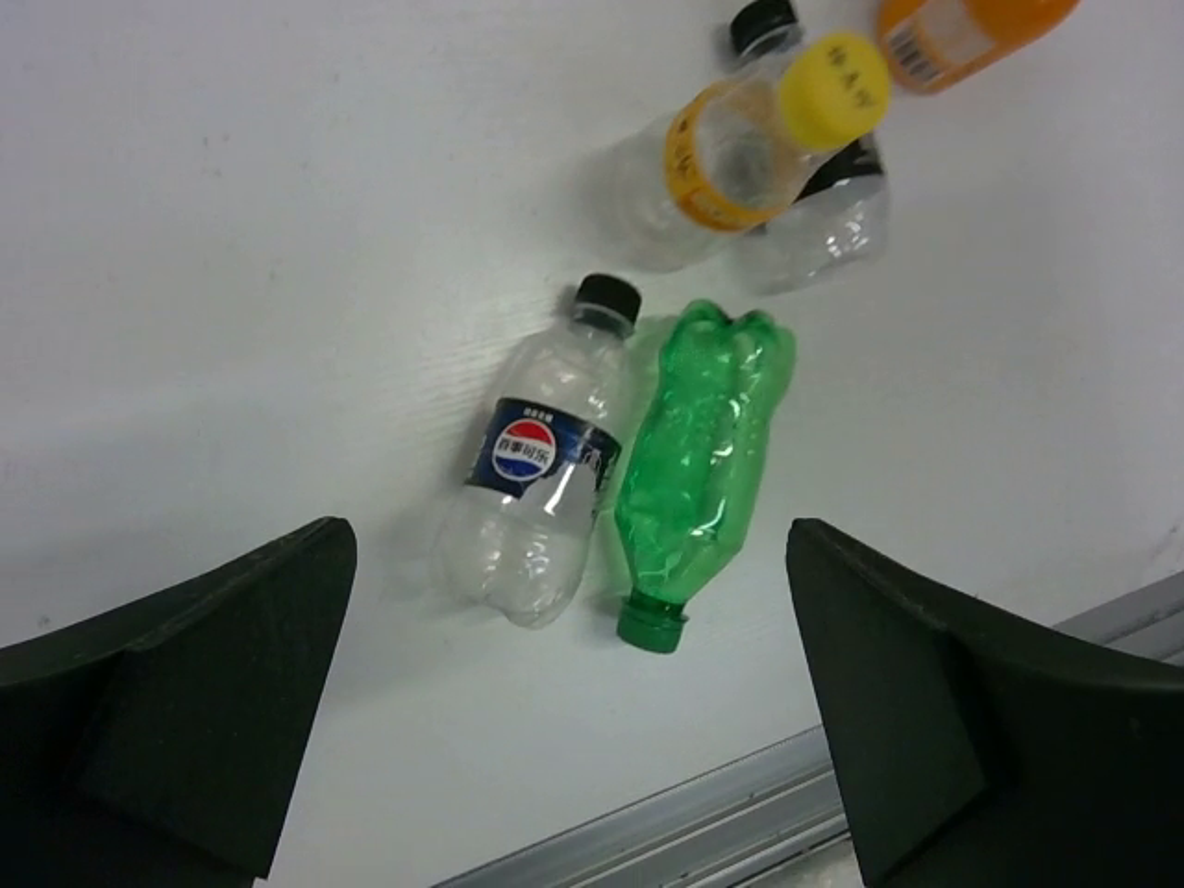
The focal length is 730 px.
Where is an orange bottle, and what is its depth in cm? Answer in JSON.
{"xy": [935, 41], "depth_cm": 35.8}
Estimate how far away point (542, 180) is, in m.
0.330
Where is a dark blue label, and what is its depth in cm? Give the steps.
Location: (531, 443)
Edge pixels: (485, 437), (607, 478)
Size in pixels = √((607 - 485)² + (478 - 437)²) = 129 px
Actual size ≈ 5.2 cm
Distance = focal length × actual size / size in pixels = 730 × 5.2 / 129 = 29.4 cm
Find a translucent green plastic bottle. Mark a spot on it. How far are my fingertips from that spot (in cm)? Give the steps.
Where the fingertips would meet: pixel (568, 533), depth ≈ 14.9 cm
Translucent green plastic bottle: pixel (696, 463), depth ≈ 31.6 cm
Forward = object depth - fingertip depth = 31.6 - 14.9 = 16.7 cm
Right of the fingertips ≈ 4.9 cm
Down from the fingertips ≈ -1.2 cm
Straight-line distance = √(forward² + right² + down²) = √(16.7² + 4.9² + (-1.2)²) = 17.4 cm
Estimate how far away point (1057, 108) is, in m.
0.428
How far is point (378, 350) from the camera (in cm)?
31.1
